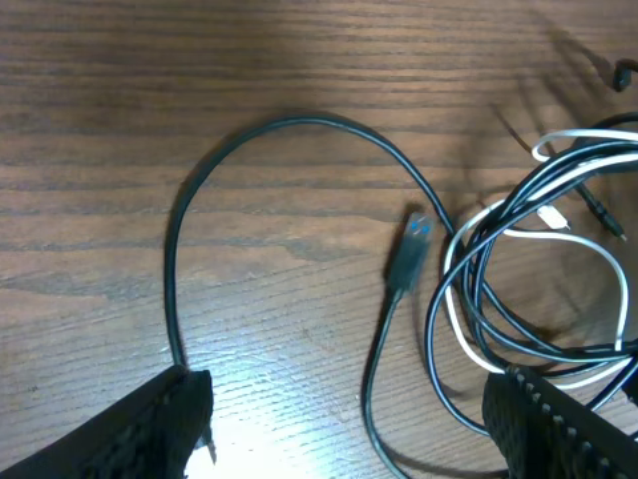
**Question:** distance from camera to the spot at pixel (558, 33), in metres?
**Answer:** 0.251 metres

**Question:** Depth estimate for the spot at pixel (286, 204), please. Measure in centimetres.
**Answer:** 20.8 centimetres

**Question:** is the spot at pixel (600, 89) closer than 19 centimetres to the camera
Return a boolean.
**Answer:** False

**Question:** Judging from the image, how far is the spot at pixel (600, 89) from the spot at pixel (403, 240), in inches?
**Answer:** 6.7 inches

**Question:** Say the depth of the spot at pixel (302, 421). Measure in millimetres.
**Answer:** 214 millimetres

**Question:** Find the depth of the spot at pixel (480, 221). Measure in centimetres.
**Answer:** 23.6 centimetres

